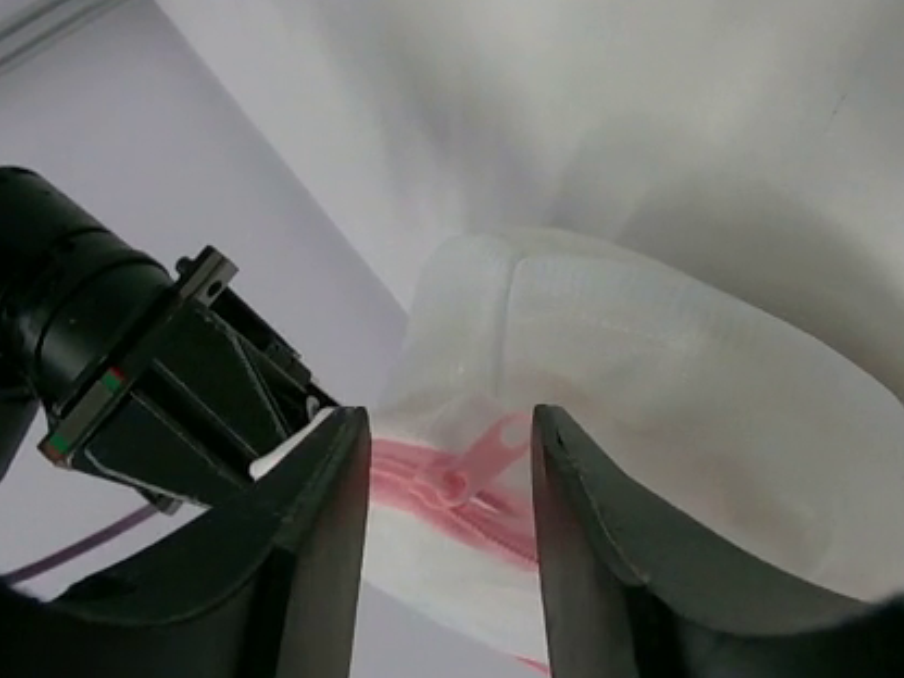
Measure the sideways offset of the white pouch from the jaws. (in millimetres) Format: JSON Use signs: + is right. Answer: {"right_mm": 74}
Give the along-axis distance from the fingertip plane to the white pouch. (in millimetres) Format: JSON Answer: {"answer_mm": 24}
